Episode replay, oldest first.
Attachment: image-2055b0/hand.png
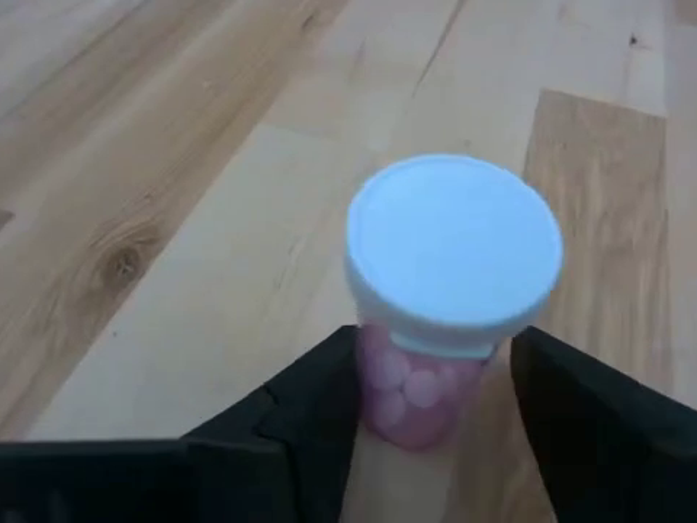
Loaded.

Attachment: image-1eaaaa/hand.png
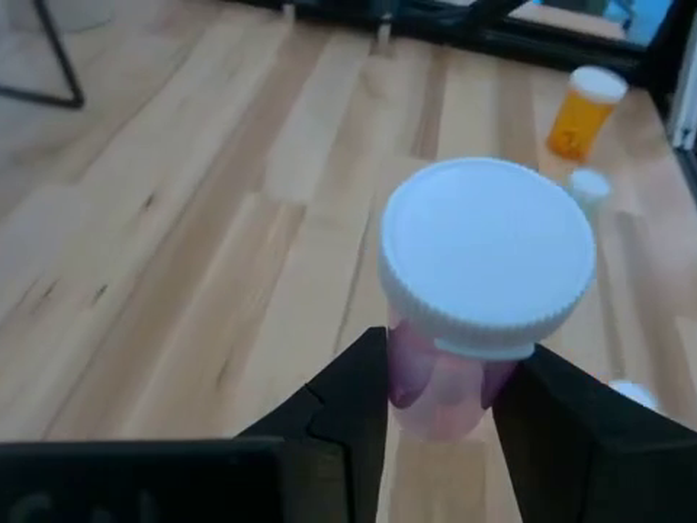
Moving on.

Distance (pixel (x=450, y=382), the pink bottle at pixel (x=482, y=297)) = 3.2 centimetres
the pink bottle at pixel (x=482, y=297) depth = 5.0 centimetres
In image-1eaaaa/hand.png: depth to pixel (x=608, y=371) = 27.0 centimetres
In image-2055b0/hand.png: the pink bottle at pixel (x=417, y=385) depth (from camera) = 7.6 centimetres
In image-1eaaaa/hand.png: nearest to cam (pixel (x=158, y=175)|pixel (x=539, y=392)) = pixel (x=539, y=392)
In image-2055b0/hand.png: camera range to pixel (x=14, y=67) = 17.7 centimetres
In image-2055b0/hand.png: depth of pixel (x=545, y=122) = 16.0 centimetres
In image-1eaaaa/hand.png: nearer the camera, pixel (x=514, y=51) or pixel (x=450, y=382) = pixel (x=450, y=382)
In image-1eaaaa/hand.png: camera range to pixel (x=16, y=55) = 43.5 centimetres
